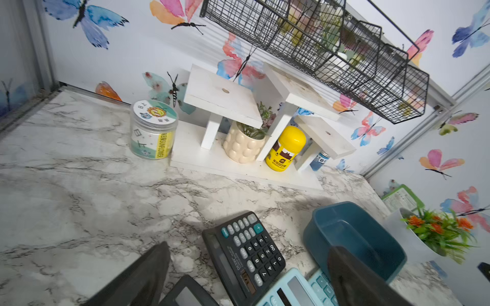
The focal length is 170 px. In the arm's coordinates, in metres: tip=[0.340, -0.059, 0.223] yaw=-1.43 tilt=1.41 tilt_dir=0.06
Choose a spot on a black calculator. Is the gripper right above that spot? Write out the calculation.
Black calculator: at (247, 258)
Where the gripper would land: below the picture
Offset right in the picture ≈ 0.092 m
Offset up in the picture ≈ 0.090 m
Picture right, in the arm's axes = (cos(yaw), sin(yaw)) = (cos(-1.43), sin(-1.43)) = (0.140, -0.990)
Picture up, in the arm's axes = (-sin(yaw), cos(yaw)) = (0.990, 0.140)
Move = offset right · picture right + offset up · picture up = 0.092 · (0.140, -0.990) + 0.090 · (0.990, 0.140) = (0.102, -0.078) m
New position = tip + move = (0.340, -0.059) + (0.102, -0.078) = (0.442, -0.137) m
Distance to move = √(0.102² + (-0.078)²) = 0.128 m
Lined up (within 0.02 m)? 0.128 ≥ 0.02, so no
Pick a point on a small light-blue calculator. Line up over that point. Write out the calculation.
Small light-blue calculator: at (291, 292)
Where the gripper would land: below the picture
Offset right in the picture ≈ 0.178 m
Offset up in the picture ≈ 0.056 m
Picture right, in the arm's axes = (cos(yaw), sin(yaw)) = (cos(-1.43), sin(-1.43)) = (0.140, -0.990)
Picture up, in the arm's axes = (-sin(yaw), cos(yaw)) = (0.990, 0.140)
Move = offset right · picture right + offset up · picture up = 0.178 · (0.140, -0.990) + 0.056 · (0.990, 0.140) = (0.080, -0.168) m
New position = tip + move = (0.340, -0.059) + (0.080, -0.168) = (0.420, -0.227) m
Distance to move = √(0.080² + (-0.168)²) = 0.186 m
Lined up before the move (within 0.02 m)? 0.186 ≥ 0.02, so no
